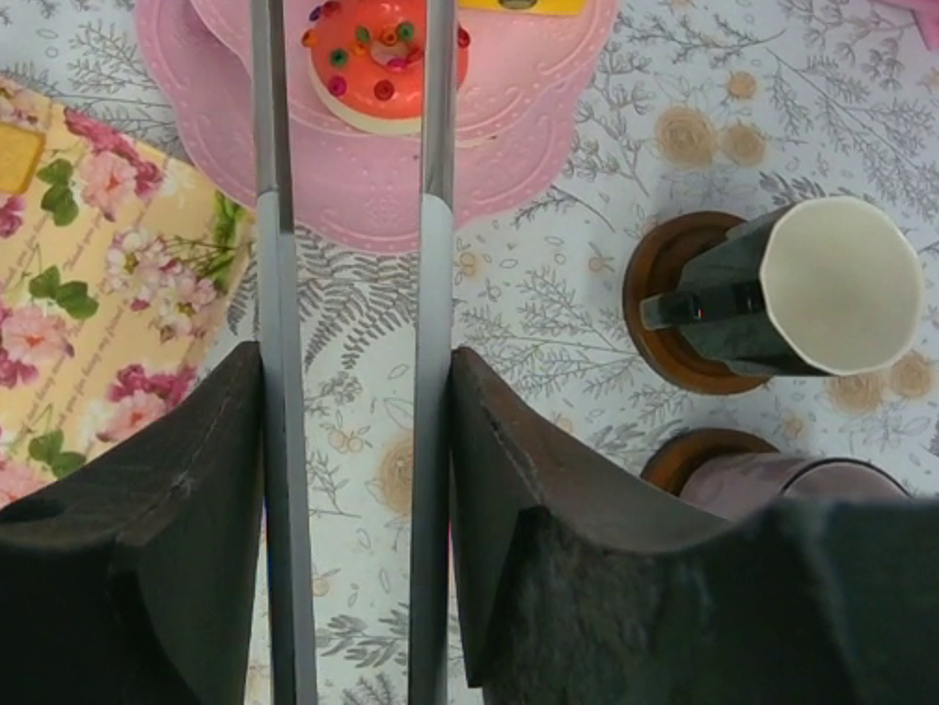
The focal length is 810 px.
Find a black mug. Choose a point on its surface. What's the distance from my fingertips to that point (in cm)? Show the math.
Where the fingertips would meet: pixel (357, 366), depth ≈ 14.9 cm
Black mug: pixel (796, 303), depth ≈ 35.9 cm
Ahead = object depth - fingertip depth = 35.9 - 14.9 = 21.0 cm
Right of the fingertips ≈ 19.6 cm
Down from the fingertips ≈ -0.2 cm
Distance = sqrt(ahead^2 + right^2 + down^2) = sqrt(21.0^2 + 19.6^2 + (-0.2)^2) = 28.7 cm
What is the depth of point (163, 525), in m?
0.069
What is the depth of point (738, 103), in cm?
50.8
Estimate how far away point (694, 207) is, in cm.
49.2
